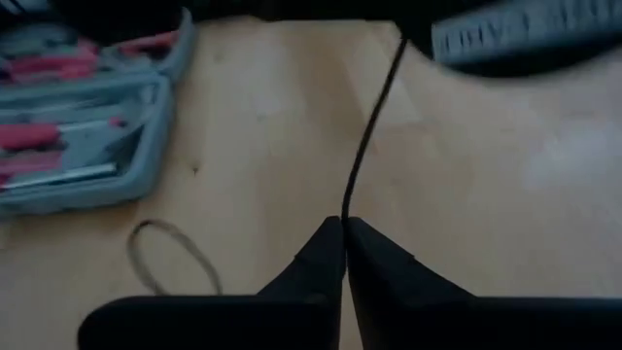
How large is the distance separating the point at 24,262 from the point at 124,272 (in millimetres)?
68

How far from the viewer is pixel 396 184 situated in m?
0.211

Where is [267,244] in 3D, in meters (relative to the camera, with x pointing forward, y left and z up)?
(0.191, 0.028, -0.041)

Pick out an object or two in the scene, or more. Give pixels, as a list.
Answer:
- thin black cord (374, 116)

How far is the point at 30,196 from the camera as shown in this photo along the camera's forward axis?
0.196 metres

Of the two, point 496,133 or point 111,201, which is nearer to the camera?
point 111,201

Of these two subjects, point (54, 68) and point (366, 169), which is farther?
point (54, 68)

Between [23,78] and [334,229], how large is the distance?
0.355 metres

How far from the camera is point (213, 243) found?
0.635 ft

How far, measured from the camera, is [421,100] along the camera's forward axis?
26.3cm

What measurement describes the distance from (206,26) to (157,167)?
0.224 m

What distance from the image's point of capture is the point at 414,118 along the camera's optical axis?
0.820 feet

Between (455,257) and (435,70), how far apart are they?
7.19 inches

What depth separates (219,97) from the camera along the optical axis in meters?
0.285

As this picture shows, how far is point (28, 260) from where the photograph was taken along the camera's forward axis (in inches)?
7.68

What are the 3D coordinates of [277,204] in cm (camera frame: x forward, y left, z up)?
(20.8, 2.4, -1.9)

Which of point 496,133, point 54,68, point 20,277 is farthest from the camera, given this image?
point 54,68

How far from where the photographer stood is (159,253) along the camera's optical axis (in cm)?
19.2
